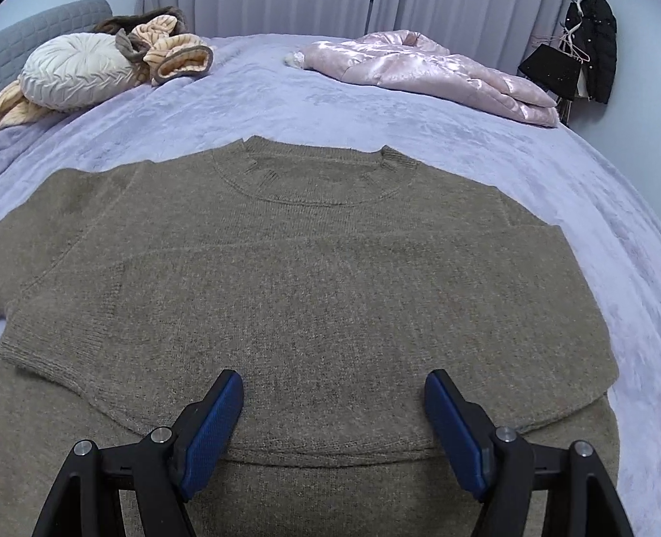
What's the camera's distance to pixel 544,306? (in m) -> 0.157 meters
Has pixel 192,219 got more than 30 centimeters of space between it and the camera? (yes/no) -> no
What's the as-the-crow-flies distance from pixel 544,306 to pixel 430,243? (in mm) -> 89 millimeters
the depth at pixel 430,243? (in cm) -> 18.7 centimeters
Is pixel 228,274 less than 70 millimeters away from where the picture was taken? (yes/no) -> no
